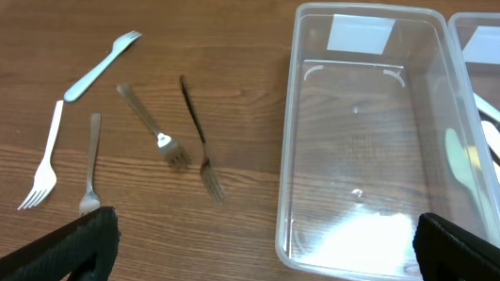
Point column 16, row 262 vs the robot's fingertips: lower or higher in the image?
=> lower
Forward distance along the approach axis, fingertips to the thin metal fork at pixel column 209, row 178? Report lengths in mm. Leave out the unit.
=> 232
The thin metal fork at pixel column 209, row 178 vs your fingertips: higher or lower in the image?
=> higher
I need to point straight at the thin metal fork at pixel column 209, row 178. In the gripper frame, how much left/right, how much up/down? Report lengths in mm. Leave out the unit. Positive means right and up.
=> (-72, -163)
